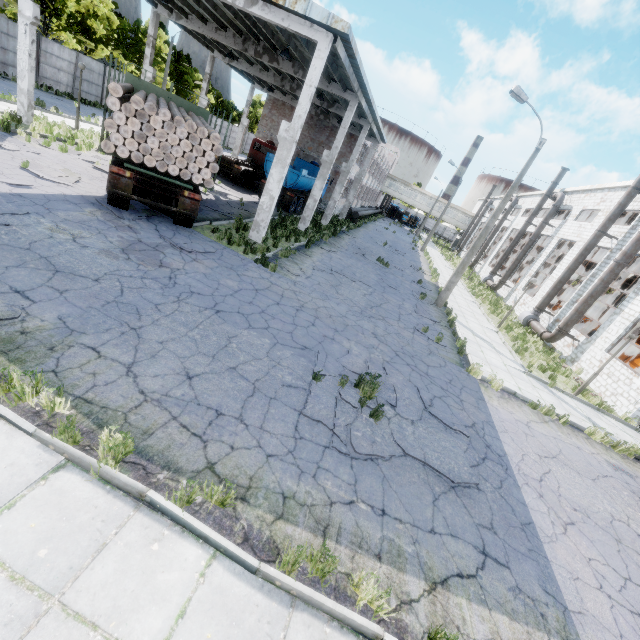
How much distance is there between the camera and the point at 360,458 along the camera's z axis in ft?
18.5

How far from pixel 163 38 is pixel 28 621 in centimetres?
5268

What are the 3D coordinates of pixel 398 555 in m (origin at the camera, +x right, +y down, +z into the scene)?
(1.08, 3.23, 4.39)

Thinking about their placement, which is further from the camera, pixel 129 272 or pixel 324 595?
pixel 129 272

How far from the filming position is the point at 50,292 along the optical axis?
6.04 m

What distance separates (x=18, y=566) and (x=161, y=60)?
173 feet

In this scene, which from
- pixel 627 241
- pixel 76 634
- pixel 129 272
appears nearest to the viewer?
pixel 76 634

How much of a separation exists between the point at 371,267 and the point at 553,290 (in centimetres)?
1322

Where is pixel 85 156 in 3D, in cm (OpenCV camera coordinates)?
(-1090, -760, 1488)

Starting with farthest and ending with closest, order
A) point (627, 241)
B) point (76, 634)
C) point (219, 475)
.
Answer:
point (627, 241)
point (219, 475)
point (76, 634)

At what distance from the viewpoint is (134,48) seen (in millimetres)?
35844

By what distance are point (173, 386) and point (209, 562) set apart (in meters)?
2.70

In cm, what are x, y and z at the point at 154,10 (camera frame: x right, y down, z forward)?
(-971, -1816, 1878)

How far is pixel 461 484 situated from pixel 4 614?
641 centimetres

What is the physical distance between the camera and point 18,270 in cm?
620

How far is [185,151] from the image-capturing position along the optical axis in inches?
404

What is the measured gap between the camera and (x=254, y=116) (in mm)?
62156

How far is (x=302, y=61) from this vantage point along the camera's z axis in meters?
16.4

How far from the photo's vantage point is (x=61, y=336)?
17.2 ft

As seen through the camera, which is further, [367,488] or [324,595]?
[367,488]

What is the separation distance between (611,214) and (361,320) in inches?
786

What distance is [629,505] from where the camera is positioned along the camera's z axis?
804cm

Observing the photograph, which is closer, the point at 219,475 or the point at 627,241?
the point at 219,475
